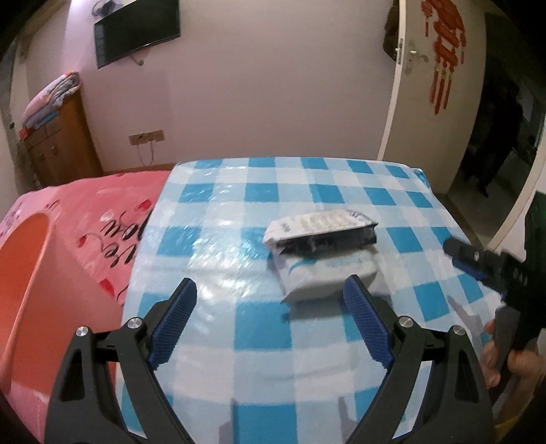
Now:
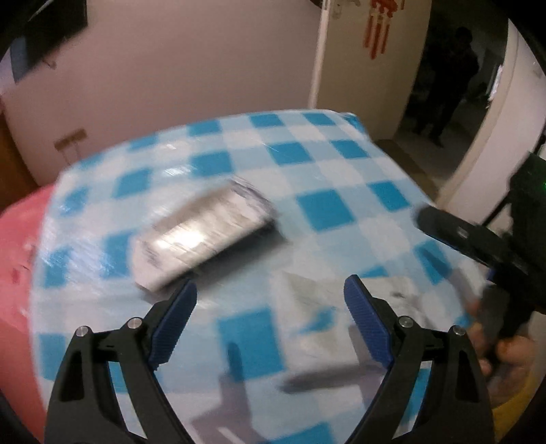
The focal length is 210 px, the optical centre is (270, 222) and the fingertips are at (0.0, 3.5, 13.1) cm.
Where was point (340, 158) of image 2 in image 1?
[414, 206]
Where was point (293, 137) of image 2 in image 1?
[381, 184]
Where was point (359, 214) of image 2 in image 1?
[425, 247]
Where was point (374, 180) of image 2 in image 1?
[436, 225]
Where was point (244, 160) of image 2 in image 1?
[350, 195]
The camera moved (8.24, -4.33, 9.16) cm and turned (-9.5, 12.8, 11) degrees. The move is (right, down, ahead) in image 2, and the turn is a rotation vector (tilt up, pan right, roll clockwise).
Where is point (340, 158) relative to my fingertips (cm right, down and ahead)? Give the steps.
Same point in image 1: (414, 206)
Lens distortion: too large to triangulate
Depth by eye ≈ 30.2 cm
Right of the camera ≈ 11.0 cm
Down from the camera ≈ -10.0 cm
Offset = (right, down, depth) - fingertips = (11.0, -10.0, 30.2) - (0.0, 3.5, 13.1) = (11.0, -13.5, 17.1) cm
Between the fingers? no
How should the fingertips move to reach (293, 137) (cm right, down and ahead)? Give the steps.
Same point in image 1: (381, 184)
Lens distortion: too large to triangulate
Depth by eye ≈ 32.8 cm
Right of the camera ≈ 3.9 cm
Down from the camera ≈ -14.2 cm
Offset = (right, down, depth) - fingertips = (3.9, -14.2, 32.8) - (0.0, 3.5, 13.1) = (3.9, -17.7, 19.7) cm
Between the fingers? no
